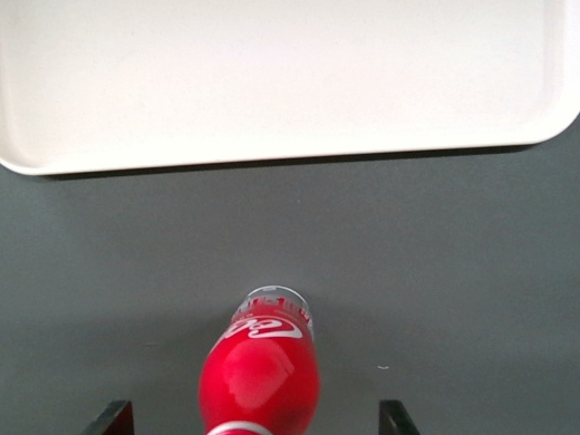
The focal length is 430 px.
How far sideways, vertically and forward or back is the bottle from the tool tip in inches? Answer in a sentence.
0.1 inches right, 0.3 inches up and 0.1 inches forward to get there.

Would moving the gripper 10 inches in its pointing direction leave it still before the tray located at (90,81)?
no

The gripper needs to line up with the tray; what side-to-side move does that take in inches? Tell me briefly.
Just about 4.4 inches left.

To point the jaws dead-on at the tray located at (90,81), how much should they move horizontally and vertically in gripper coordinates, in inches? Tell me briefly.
You'd move 4.4 inches left and 6.0 inches up.

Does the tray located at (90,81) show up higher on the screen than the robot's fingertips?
Yes.

